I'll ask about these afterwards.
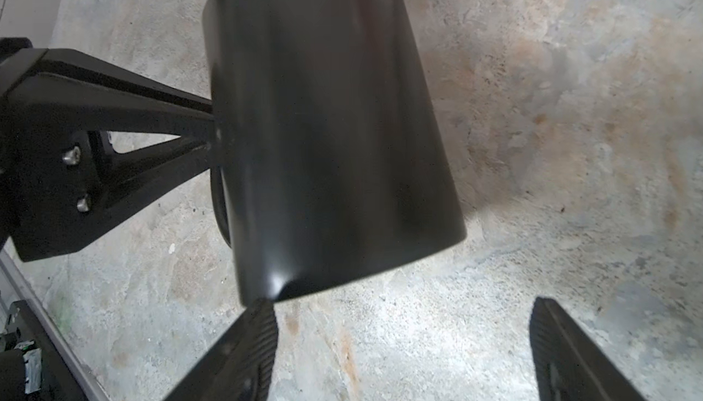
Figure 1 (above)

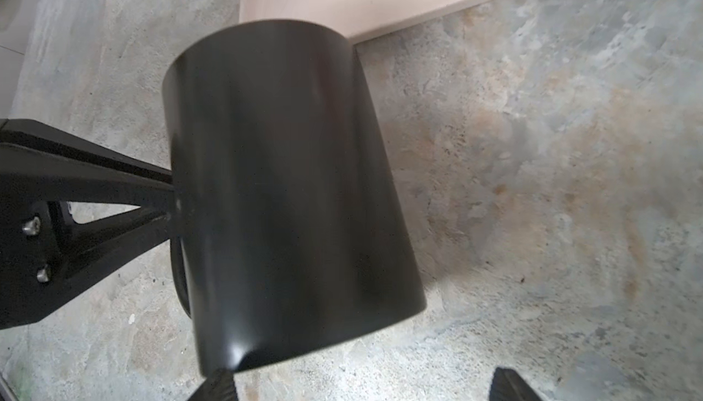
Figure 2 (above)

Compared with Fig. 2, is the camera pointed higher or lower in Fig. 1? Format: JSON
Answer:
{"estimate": "lower"}
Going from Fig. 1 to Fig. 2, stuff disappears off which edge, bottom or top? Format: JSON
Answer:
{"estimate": "bottom"}
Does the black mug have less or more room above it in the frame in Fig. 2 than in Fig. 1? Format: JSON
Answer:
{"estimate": "more"}
